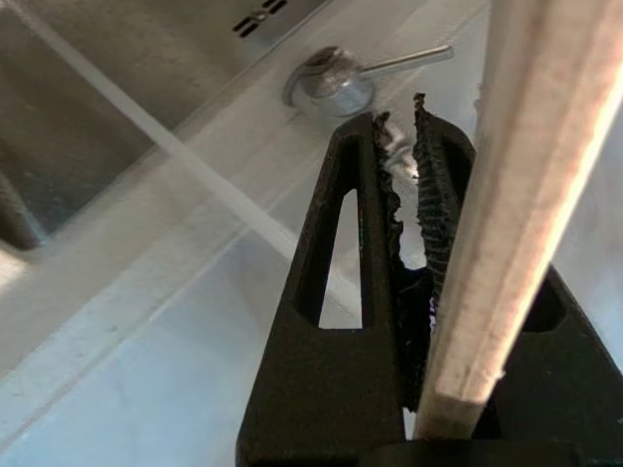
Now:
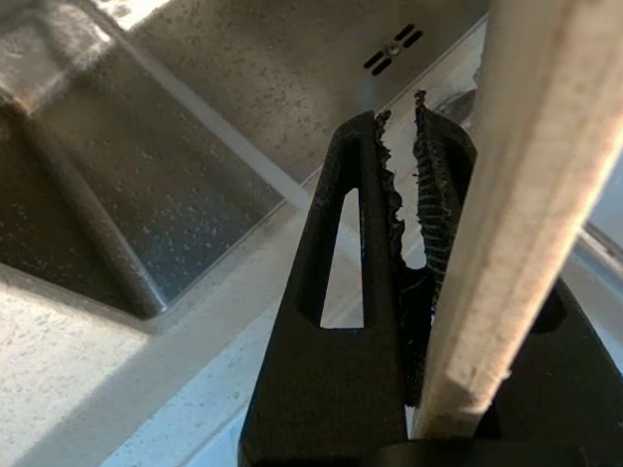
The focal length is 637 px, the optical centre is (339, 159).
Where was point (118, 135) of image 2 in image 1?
[4, 88]
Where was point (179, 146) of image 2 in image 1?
[61, 98]
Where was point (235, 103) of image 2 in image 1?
[115, 61]
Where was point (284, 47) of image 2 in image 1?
[162, 11]
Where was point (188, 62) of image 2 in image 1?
[72, 22]
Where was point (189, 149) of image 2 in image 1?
[70, 101]
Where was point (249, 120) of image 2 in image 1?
[128, 76]
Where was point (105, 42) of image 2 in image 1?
out of view
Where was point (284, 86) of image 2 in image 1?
[161, 46]
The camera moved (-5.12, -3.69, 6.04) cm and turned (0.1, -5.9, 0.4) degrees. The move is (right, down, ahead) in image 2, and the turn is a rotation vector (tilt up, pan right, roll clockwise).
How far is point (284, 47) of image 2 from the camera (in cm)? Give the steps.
Match in image 1: (162, 11)
Lens distortion: small
With the camera's turn undone = (162, 11) rotated by (-0.1, 5.9, -0.4) degrees = (230, 17)
Parallax in x = 230 − 284 = -54 px
Pixels from centre = 230 − 339 = -109 px
Depth = (focal length × move right − pixels from centre × move ahead) ÷ parallax = (637 × (-5.12) − (-109) × 6.04) ÷ (-54) = (-3261.44 − (-658.36)) ÷ (-54) = -2603.08 ÷ (-54) = 48.2 cm
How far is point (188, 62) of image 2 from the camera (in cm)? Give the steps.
Match in image 1: (72, 22)
Lens distortion: small
With the camera's turn undone = (72, 22) rotated by (-0.1, 5.9, -0.4) degrees = (145, 30)
Parallax in x = 145 − 188 = -43 px
Pixels from centre = 145 − 339 = -194 px
Depth = (focal length × move right − pixels from centre × move ahead) ÷ parallax = (637 × (-5.12) − (-194) × 6.04) ÷ (-43) = (-3261.44 − (-1171.76)) ÷ (-43) = -2089.68 ÷ (-43) = 48.6 cm
